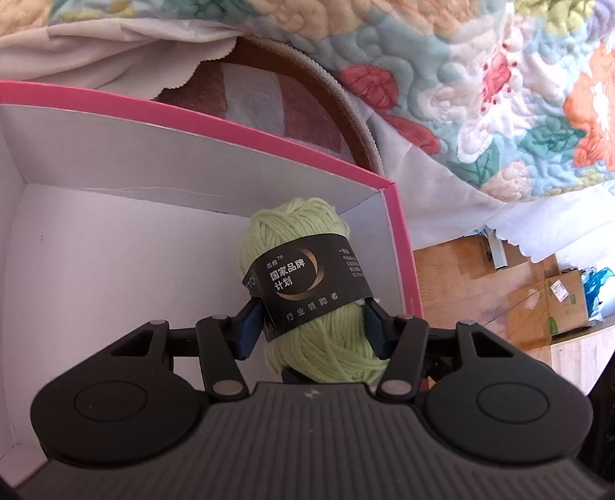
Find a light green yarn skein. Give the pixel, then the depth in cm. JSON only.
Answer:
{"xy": [300, 246], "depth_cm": 14.5}

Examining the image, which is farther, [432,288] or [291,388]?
[432,288]

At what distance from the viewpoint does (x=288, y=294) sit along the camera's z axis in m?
0.135

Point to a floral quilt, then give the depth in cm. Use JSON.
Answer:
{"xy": [481, 96], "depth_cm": 16.0}

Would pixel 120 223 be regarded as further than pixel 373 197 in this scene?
No

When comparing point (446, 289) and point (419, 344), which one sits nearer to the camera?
point (419, 344)

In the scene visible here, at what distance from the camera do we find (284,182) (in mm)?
198

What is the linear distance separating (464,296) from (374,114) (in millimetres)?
451

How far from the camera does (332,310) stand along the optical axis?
0.131m

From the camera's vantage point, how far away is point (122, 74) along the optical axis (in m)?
0.174

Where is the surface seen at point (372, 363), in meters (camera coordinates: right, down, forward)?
(0.031, 0.063, 0.131)

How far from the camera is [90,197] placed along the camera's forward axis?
171 mm

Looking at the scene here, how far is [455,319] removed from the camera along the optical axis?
448mm

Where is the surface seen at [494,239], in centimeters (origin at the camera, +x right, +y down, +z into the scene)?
(49.2, 0.4, 65.3)

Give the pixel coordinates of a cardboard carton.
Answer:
(565, 304)

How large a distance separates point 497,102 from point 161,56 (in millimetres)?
264

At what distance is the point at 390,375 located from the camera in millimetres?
65

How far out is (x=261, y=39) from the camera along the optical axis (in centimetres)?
15.8

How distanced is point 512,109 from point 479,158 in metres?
0.056

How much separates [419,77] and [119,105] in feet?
0.549
